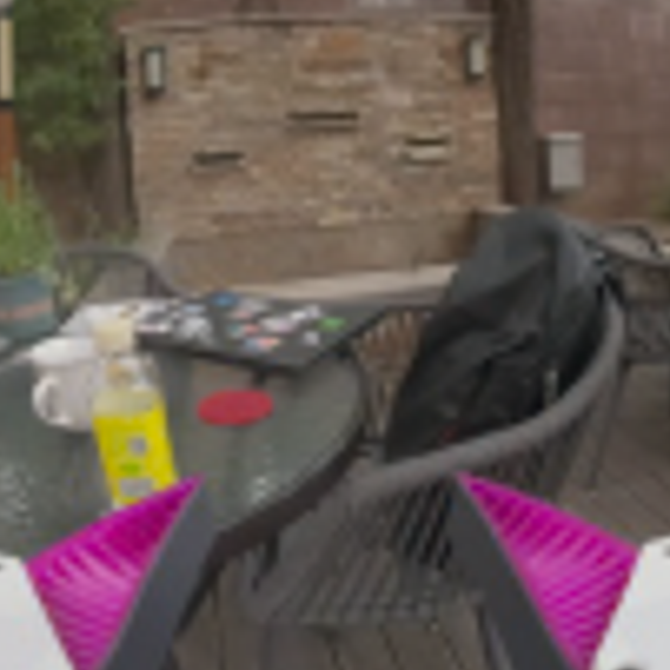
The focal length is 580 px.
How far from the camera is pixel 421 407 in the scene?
0.784 meters

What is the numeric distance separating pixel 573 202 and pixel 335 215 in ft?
6.560

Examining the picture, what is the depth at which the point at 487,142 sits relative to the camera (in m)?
4.029

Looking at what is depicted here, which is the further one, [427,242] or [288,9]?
[427,242]

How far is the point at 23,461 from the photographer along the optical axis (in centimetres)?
55.0

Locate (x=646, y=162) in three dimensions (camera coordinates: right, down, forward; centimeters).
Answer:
(275.8, -143.2, 440.6)

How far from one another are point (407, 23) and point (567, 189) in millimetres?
1820

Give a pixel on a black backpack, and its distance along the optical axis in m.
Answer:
(507, 341), 0.704 m

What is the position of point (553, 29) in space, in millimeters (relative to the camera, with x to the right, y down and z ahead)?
(1710, -2297, 3786)

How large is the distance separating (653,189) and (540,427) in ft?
16.049

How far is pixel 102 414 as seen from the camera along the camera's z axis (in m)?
0.438

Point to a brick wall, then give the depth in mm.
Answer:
(321,116), 3707 mm

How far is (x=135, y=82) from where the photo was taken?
335.5 cm

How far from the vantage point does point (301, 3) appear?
3437 mm

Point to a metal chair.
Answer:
(308, 580)

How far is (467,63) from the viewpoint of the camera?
12.437ft

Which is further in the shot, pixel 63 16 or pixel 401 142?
pixel 401 142

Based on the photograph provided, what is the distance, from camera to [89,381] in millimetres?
598

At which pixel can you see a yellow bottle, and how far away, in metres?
(122, 421), 0.439 metres

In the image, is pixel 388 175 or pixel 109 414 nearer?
pixel 109 414

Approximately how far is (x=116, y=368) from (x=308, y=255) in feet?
11.764
